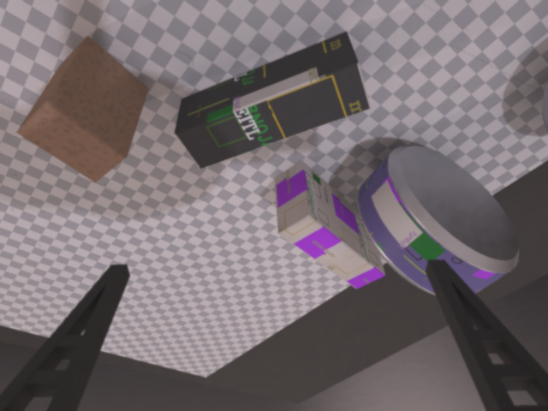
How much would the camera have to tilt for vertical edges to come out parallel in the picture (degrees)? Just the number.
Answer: 44
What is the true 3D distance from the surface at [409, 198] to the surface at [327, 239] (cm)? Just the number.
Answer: 5.5
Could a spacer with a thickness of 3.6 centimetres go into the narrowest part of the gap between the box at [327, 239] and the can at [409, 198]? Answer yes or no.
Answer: no
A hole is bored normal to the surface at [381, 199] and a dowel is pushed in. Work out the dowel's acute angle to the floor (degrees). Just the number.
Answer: 8
